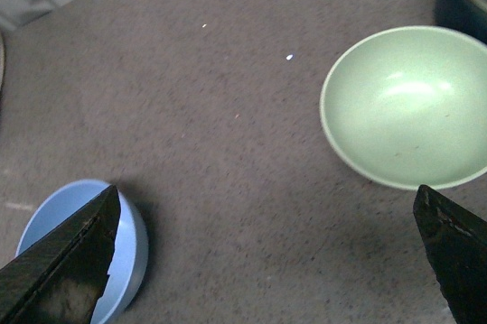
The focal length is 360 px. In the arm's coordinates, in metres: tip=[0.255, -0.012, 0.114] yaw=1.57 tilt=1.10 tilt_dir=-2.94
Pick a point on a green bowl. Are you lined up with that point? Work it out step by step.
Green bowl: at (420, 106)
Spot straight below the gripper: (340, 278)
Error right in the picture ≈ 0.086 m
Error up in the picture ≈ 0.129 m
Picture right, in the arm's axes = (cos(yaw), sin(yaw)) = (cos(1.57), sin(1.57)) = (0.001, 1.000)
Picture up, in the arm's axes = (-sin(yaw), cos(yaw)) = (-1.000, 0.001)
Move = error right · picture right + error up · picture up = 0.086 · (0.001, 1.000) + 0.129 · (-1.000, 0.001) = (-0.129, 0.086) m
Goal = tip + move = (0.255, -0.012) + (-0.129, 0.086) = (0.126, 0.074) m
Length of the move = √((-0.129)² + 0.086²) = 0.155 m
Lined up (within 0.02 m)? 0.155 ≥ 0.02, so no
